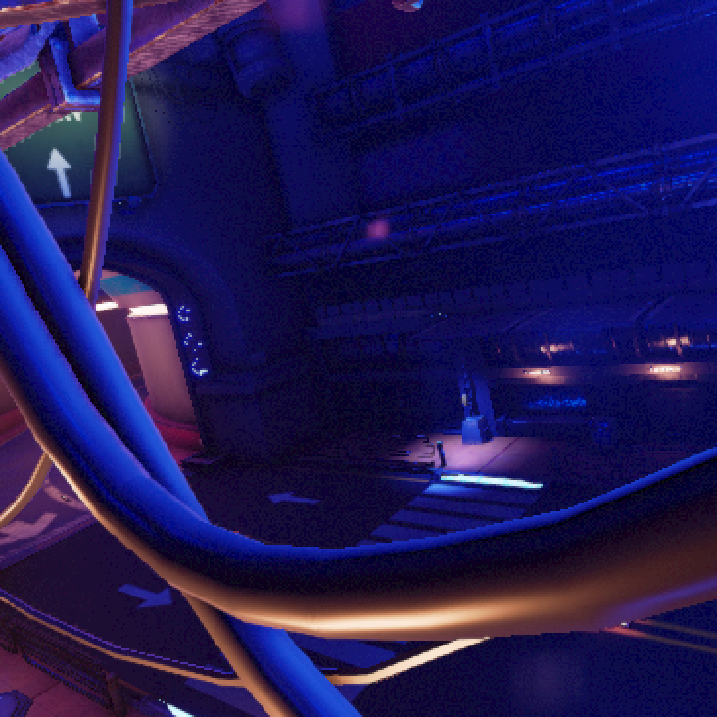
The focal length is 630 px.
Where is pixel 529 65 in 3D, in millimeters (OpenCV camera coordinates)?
(6840, -11633, 23711)

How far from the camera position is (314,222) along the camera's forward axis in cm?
3258

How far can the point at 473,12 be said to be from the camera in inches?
1160

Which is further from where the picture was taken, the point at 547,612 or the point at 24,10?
the point at 24,10

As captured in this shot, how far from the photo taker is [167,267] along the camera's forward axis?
101ft

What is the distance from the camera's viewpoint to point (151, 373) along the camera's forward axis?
40.1m

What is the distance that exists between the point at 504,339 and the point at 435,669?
1463cm

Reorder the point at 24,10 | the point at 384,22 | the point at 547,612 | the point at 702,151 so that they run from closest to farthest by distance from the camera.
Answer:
the point at 547,612
the point at 24,10
the point at 702,151
the point at 384,22

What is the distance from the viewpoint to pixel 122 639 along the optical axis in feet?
62.8

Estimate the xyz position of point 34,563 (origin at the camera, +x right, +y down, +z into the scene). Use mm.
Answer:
(-12477, 7887, 26231)

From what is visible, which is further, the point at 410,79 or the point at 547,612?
the point at 410,79

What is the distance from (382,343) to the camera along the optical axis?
3020 centimetres

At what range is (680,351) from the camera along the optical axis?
70.4ft

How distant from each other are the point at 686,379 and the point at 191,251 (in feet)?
69.6

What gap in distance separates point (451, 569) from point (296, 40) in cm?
3418

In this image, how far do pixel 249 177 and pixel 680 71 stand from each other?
859 inches

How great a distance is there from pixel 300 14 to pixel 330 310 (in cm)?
1485

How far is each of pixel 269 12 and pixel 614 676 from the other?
2765 centimetres

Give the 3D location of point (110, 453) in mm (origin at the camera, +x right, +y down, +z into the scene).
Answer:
(-796, 302, 2151)

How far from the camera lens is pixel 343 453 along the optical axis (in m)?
29.9

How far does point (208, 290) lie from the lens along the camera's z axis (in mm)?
31116

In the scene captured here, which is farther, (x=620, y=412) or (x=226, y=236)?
(x=226, y=236)

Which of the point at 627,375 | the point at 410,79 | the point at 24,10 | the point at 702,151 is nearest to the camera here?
the point at 24,10
